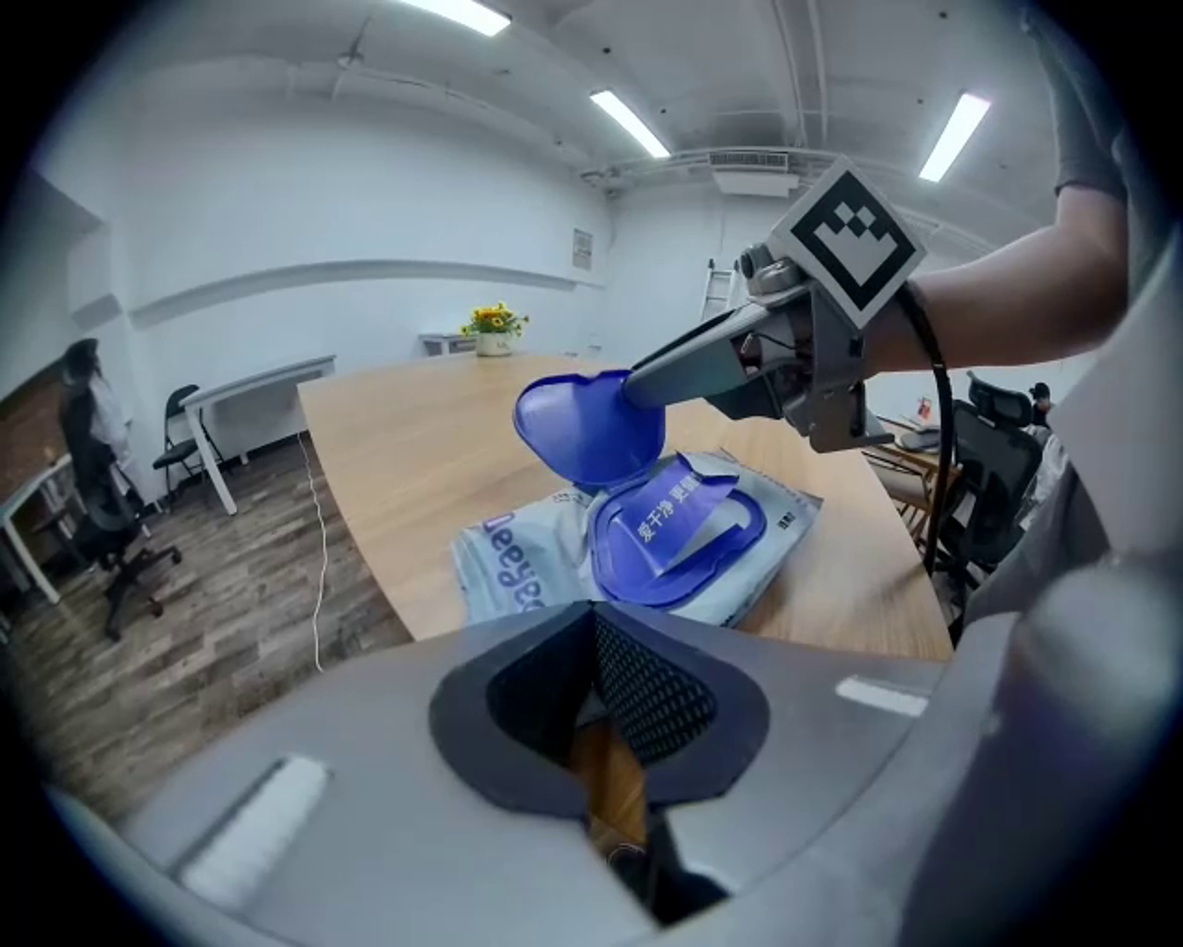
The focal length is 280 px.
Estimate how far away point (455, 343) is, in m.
2.341
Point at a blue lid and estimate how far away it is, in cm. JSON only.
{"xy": [577, 422], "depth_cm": 17.0}
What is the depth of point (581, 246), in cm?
337.4
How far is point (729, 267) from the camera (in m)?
2.976
